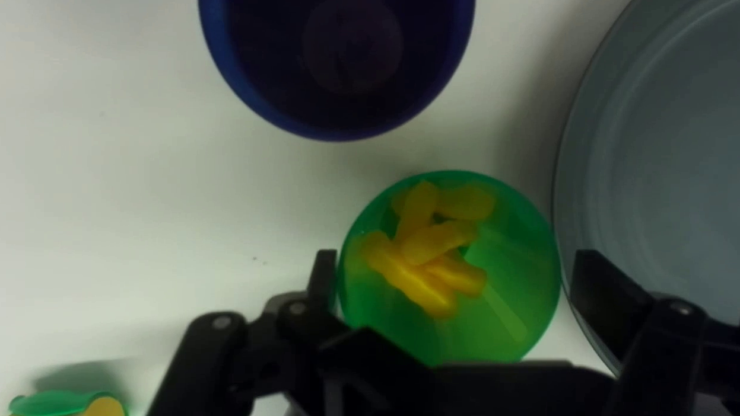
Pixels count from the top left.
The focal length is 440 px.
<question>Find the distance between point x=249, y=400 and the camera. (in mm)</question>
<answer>113 mm</answer>
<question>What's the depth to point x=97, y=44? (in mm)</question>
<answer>212 mm</answer>
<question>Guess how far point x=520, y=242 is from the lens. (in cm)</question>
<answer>16.4 cm</answer>
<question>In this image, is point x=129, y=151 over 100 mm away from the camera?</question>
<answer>Yes</answer>
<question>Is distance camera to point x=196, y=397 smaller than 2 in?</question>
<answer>No</answer>
